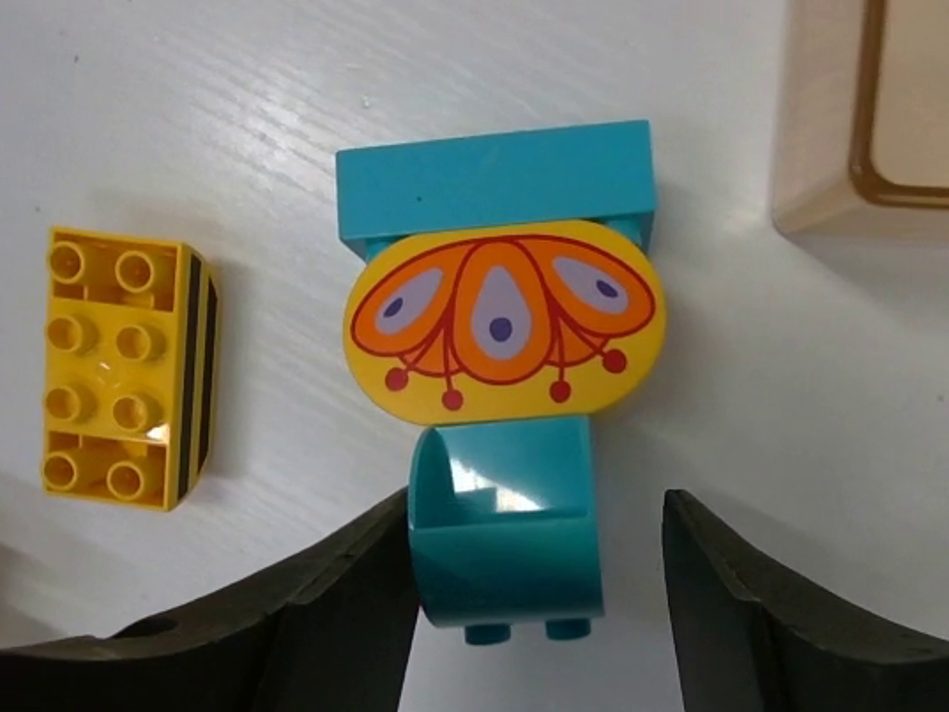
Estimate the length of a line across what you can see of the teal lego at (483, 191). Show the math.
Actual size ≈ 6.2 cm
Opposite edges: (339, 198), (653, 183)
Size in the image = sqrt((653 - 339)^2 + (198 - 183)^2) = 314 px
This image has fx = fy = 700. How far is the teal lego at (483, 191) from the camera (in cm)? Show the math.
Depth = focal length * actual size / size in the image = 700 * 6.2 / 314 = 13.8 cm
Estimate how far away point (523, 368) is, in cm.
13.2
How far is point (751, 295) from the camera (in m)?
0.169
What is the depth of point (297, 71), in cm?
16.6
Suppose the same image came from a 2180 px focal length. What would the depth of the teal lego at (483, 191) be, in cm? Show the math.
Depth = focal length * actual size / size in the image = 2180 * 6.2 / 314 = 43.0 cm
